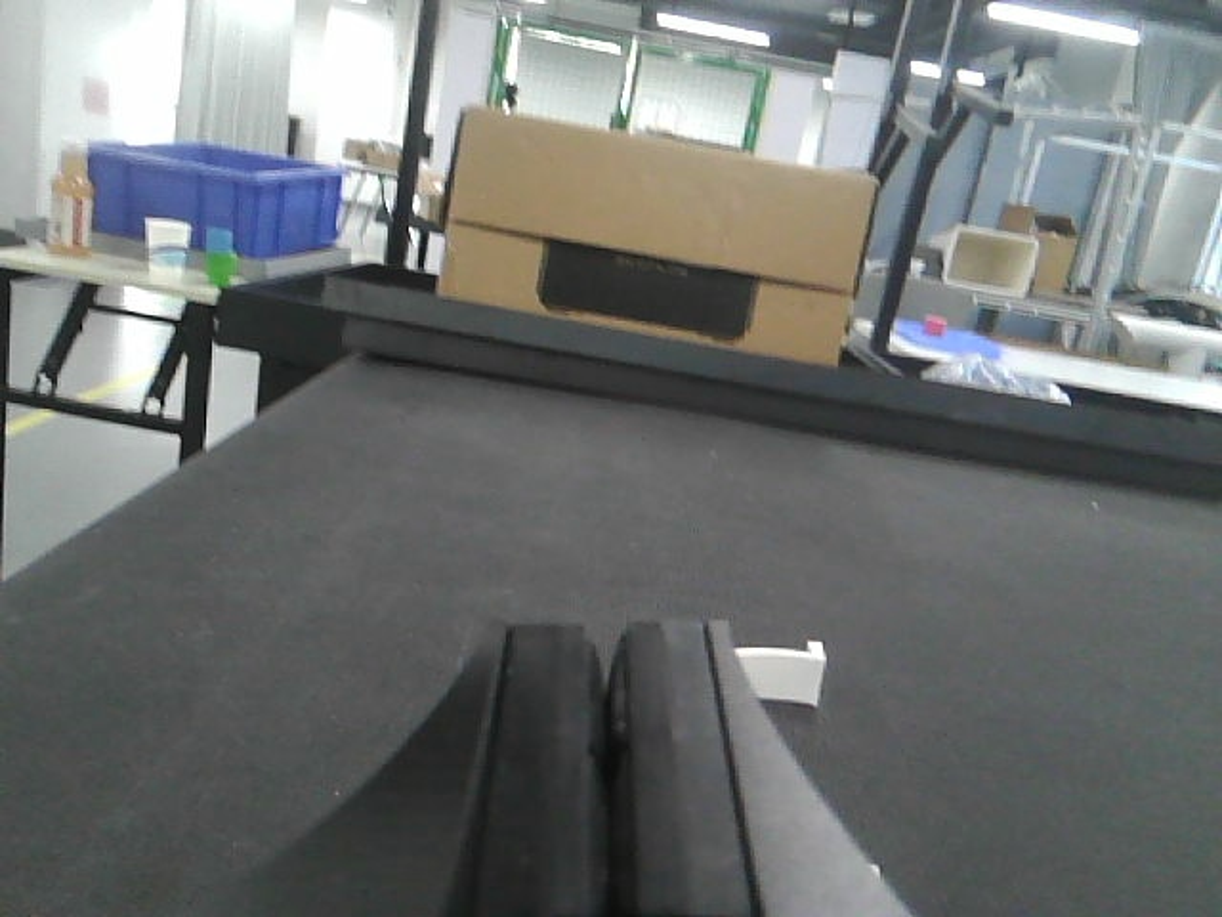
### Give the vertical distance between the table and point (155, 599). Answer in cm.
approximately 0.0 centimetres

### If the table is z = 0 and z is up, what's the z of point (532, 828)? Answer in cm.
approximately 18.9 centimetres

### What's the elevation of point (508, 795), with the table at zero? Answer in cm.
approximately 18.9 centimetres

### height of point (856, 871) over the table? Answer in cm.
approximately 19.3 centimetres

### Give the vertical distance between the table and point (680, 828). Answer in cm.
approximately 19.2 centimetres

